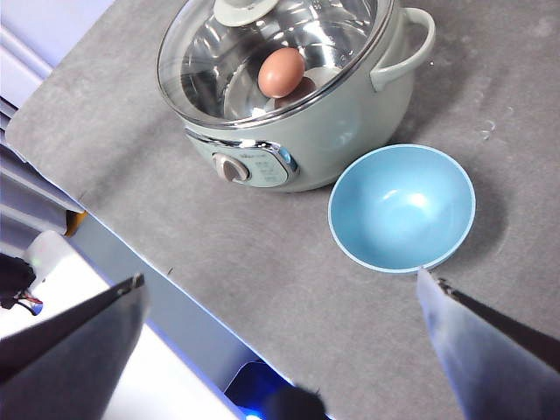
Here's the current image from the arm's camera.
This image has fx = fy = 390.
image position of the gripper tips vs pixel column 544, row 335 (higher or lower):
higher
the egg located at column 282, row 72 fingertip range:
0.334m
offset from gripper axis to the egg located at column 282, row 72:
0.004m left / 0.056m up
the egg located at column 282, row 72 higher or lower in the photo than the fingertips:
higher
